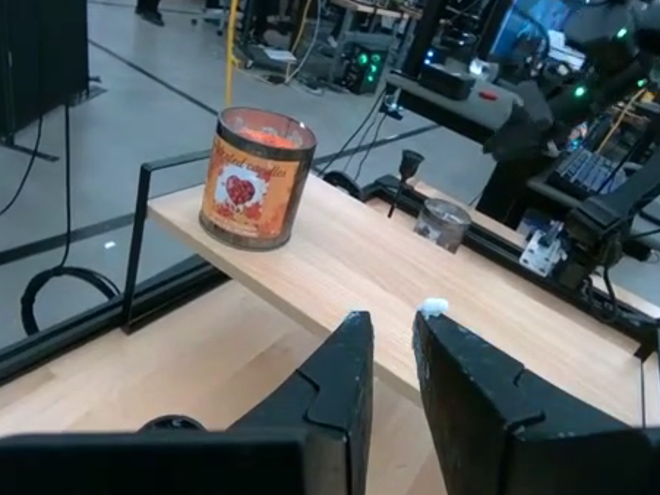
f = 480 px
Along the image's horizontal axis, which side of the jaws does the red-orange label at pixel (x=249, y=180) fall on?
left
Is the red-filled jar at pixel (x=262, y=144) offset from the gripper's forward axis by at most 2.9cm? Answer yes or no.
no
